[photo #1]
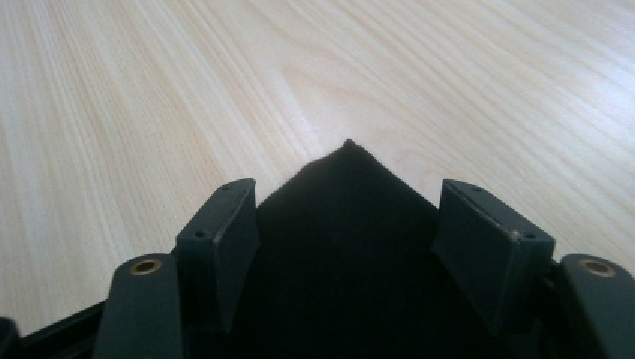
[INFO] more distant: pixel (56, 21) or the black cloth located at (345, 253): pixel (56, 21)
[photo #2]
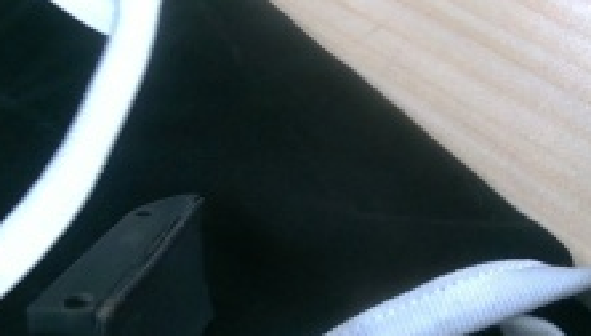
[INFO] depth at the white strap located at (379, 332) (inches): 3.4
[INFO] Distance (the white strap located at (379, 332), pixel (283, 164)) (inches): 1.5
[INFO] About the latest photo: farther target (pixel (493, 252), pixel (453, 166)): pixel (453, 166)
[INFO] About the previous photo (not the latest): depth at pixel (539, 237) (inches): 2.6
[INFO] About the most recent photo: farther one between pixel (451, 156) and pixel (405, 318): pixel (451, 156)
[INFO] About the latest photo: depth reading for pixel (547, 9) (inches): 5.5
